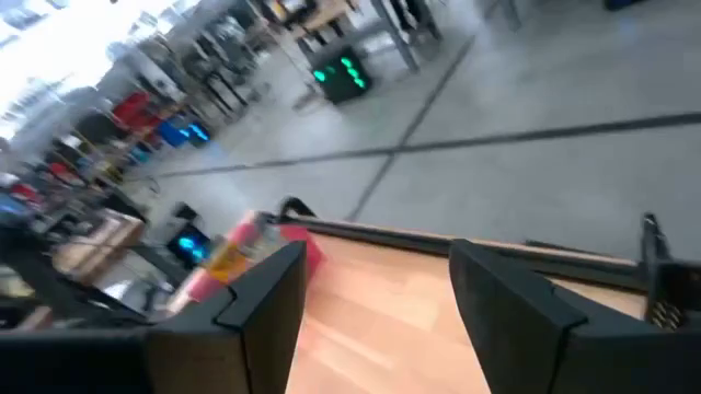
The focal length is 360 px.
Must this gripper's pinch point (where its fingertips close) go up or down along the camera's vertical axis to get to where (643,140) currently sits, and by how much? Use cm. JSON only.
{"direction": "up", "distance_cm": 23.1}

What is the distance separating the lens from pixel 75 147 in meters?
4.534

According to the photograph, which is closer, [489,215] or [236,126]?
[489,215]

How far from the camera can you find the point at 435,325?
41.6cm

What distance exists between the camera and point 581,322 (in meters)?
0.060

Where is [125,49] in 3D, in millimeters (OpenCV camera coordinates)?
(-2858, -1855, 4532)

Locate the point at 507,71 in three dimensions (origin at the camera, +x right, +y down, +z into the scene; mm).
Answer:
(1050, -809, 2336)

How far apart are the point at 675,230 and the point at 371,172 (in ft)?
5.264

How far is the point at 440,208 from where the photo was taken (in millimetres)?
1793

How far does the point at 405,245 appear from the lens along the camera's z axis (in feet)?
1.732

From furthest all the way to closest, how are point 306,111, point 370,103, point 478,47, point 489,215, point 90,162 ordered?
1. point 90,162
2. point 306,111
3. point 370,103
4. point 478,47
5. point 489,215

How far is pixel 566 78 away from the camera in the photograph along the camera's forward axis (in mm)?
1943

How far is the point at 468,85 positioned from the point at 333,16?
4.853 feet

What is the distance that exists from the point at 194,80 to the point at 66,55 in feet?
4.735

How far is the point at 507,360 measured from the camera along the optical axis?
0.076 meters

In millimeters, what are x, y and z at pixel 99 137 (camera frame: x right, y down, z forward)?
(-3287, -753, 4664)

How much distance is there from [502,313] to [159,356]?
67 millimetres

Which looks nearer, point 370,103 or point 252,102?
point 370,103

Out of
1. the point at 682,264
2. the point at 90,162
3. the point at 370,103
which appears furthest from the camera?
the point at 90,162

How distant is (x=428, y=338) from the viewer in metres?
0.408

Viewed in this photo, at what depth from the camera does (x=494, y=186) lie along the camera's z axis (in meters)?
1.690

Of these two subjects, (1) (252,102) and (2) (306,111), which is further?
(1) (252,102)

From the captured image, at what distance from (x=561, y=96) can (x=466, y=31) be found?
1667mm

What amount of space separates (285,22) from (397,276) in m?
3.816

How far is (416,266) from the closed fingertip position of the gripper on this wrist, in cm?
40.5

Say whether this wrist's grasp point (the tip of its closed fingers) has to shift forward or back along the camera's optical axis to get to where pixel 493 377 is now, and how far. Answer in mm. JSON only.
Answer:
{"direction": "back", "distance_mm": 28}

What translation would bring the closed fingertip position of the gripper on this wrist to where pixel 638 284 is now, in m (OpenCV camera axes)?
(0.252, 0.063, 0.210)
